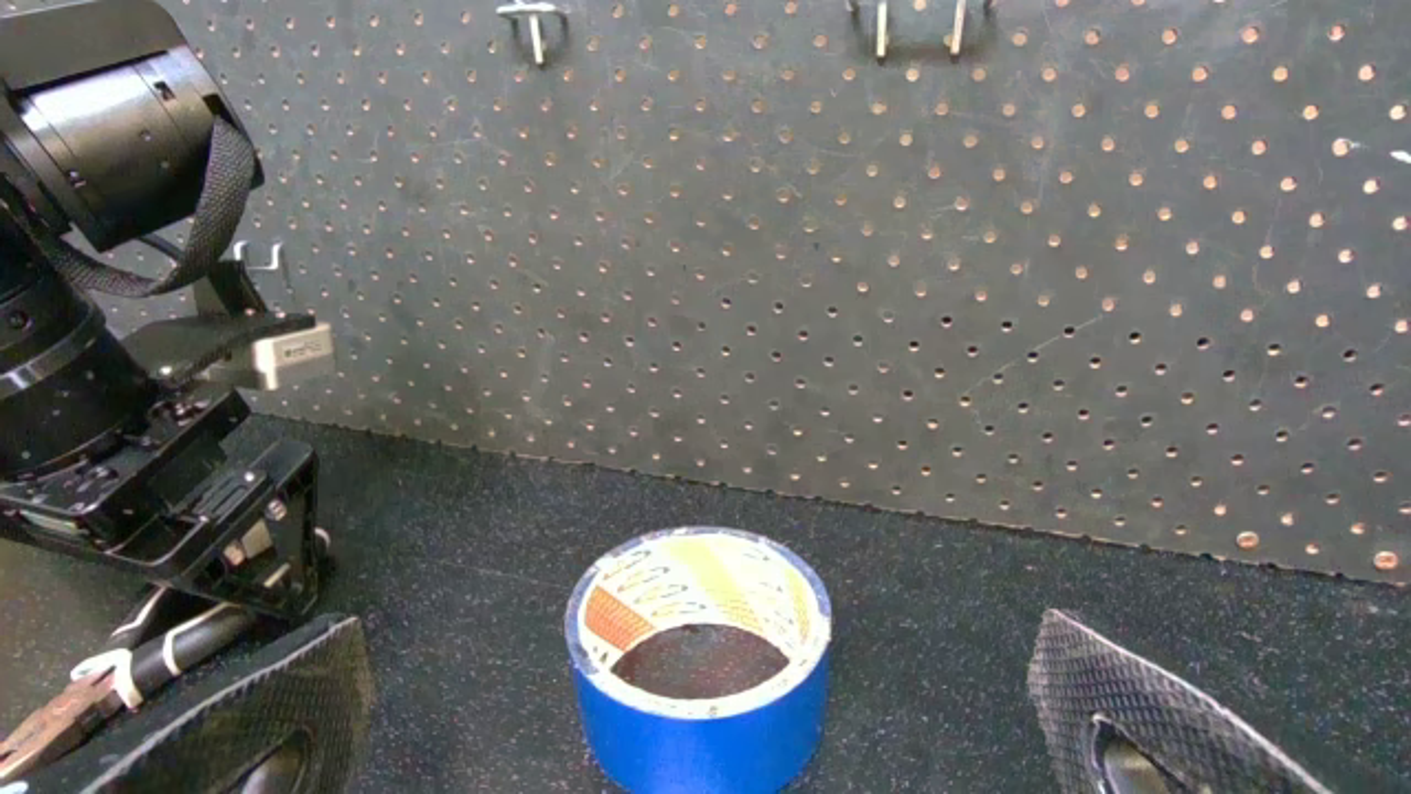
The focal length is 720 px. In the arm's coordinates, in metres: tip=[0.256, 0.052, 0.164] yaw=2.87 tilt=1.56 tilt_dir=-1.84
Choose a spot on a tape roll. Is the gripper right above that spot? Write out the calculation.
Tape roll: at (702, 664)
Where the gripper would land: below the picture
Offset right in the picture ≈ -0.006 m
Offset up in the picture ≈ 0.135 m
Picture right, in the arm's axes = (cos(yaw), sin(yaw)) = (cos(2.87), sin(2.87)) = (-0.963, 0.268)
Picture up, in the arm's axes = (-sin(yaw), cos(yaw)) = (-0.268, -0.963)
Move = offset right × picture right + offset up × picture up = -0.006 × (-0.963, 0.268) + 0.135 × (-0.268, -0.963) = (-0.030, -0.132) m
Goal = tip + move = (0.256, 0.052) + (-0.030, -0.132) = (0.226, -0.080) m
Length of the move = √((-0.030)² + (-0.132)²) = 0.135 m
Lined up (within 0.02 m)? 0.135 ≥ 0.02, so no
